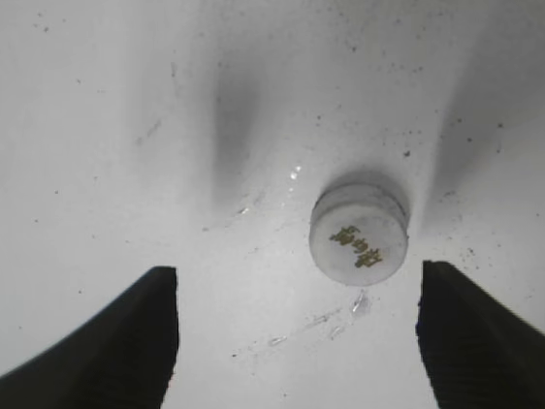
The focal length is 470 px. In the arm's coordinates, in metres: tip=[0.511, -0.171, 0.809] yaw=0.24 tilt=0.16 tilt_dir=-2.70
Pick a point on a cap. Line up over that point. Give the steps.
Cap: at (360, 235)
Where the gripper would land: (310, 253)
Gap right in the image: about 0.014 m
Gap up in the image: about 0.008 m
Image right, in the arm's axes = (cos(yaw), sin(yaw)) = (cos(0.24), sin(0.24)) = (0.971, 0.238)
Image up, in the arm's axes = (-sin(yaw), cos(yaw)) = (-0.238, 0.971)
Move = gap right * image right + gap up * image up = 0.014 * (0.971, 0.238) + 0.008 * (-0.238, 0.971) = (0.012, 0.011) m
Target = tip + move = (0.511, -0.171) + (0.012, 0.011) = (0.523, -0.160) m
Distance to move = sqrt(0.012^2 + 0.011^2) = 0.016 m
Lined up already (within 0.02 m)? 0.016 < 0.02, so yes
